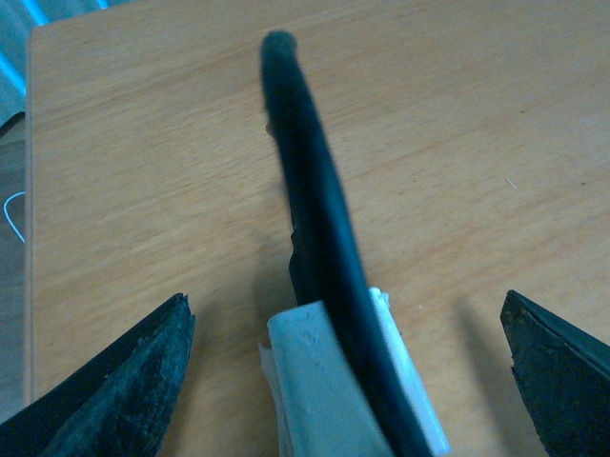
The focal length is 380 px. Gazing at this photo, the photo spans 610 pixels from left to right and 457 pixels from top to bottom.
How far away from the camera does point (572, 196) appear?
15.6cm

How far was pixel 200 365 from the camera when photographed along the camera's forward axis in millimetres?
129

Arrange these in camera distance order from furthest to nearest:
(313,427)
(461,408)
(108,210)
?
(108,210) → (461,408) → (313,427)

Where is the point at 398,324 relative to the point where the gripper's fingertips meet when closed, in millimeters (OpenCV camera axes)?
(23, 10, 29)

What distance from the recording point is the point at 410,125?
185 millimetres

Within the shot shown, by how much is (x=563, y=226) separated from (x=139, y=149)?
0.20m

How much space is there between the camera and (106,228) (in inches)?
6.53

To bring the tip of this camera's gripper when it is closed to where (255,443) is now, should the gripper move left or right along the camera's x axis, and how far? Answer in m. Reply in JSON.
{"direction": "left", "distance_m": 0.024}

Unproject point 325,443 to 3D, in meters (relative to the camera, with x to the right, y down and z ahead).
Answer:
(0.005, 0.047, 0.084)

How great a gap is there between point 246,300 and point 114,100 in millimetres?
161

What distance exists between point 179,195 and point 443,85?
14.8 centimetres

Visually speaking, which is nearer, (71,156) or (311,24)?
(71,156)

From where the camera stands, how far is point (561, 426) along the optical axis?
7.8 centimetres

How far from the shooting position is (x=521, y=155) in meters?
0.17

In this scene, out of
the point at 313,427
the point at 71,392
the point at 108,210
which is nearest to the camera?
the point at 71,392

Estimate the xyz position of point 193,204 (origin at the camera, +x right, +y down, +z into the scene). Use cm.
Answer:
(-5.0, -1.3, 16.9)

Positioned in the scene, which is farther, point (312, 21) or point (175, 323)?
point (312, 21)

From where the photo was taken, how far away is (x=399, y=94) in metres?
0.20

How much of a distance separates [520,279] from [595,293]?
0.081 ft

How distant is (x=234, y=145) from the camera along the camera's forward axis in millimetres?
190

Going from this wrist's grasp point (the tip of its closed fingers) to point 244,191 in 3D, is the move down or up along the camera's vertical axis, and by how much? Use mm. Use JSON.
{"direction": "up", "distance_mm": 40}

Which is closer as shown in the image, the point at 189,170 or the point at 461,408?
the point at 461,408

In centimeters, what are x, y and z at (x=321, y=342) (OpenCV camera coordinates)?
(0.5, 2.9, 10.1)

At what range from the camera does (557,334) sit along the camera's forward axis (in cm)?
8.2

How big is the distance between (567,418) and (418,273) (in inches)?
2.69

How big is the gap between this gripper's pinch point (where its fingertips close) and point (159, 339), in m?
0.04

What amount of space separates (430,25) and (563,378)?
23.1 centimetres
